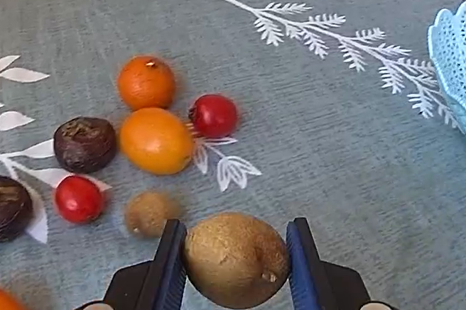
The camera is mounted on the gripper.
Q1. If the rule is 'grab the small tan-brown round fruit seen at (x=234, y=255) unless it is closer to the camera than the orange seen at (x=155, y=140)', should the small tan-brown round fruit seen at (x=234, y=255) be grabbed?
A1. no

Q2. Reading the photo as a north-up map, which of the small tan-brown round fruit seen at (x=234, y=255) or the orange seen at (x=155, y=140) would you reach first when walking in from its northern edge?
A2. the orange

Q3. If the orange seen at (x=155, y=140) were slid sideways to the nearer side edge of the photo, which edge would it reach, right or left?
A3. left

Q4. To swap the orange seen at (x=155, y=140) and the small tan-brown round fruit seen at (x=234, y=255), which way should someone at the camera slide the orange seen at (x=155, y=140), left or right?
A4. right

